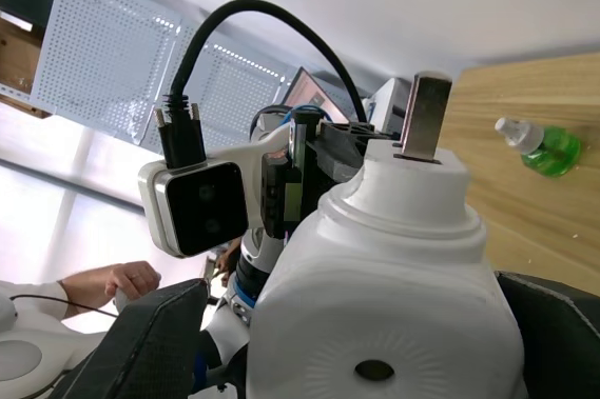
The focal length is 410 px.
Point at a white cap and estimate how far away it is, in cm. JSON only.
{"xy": [524, 136], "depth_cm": 37.8}
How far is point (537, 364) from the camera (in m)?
0.085
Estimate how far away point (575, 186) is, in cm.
34.6
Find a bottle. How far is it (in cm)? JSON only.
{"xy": [550, 151], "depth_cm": 37.4}
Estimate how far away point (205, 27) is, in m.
0.186
